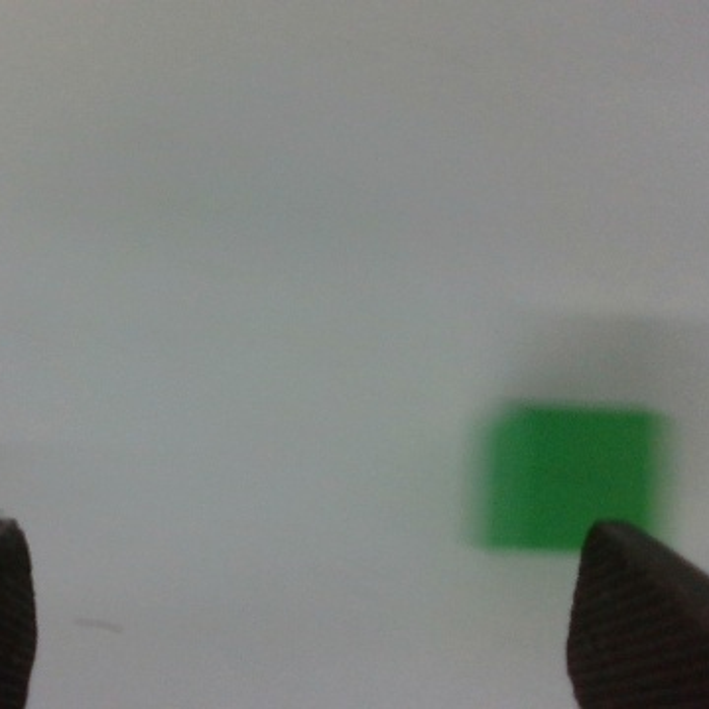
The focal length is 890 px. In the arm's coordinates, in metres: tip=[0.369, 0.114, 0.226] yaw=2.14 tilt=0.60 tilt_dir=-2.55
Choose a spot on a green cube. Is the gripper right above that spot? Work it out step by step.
Green cube: at (574, 453)
Spot straight below the gripper: (280, 581)
Error right in the image ≈ 0.096 m
Error up in the image ≈ 0.041 m
Image right, in the arm's axes = (cos(yaw), sin(yaw)) = (cos(2.14), sin(2.14)) = (-0.539, 0.842)
Image up, in the arm's axes = (-sin(yaw), cos(yaw)) = (-0.842, -0.539)
Move = error right × image right + error up × image up = 0.096 × (-0.539, 0.842) + 0.041 × (-0.842, -0.539) = (-0.086, 0.059) m
New position = tip + move = (0.369, 0.114) + (-0.086, 0.059) = (0.283, 0.173) m
Distance to move = √((-0.086)² + 0.059²) = 0.104 m
Lined up (within 0.02 m)? 0.104 ≥ 0.02, so no
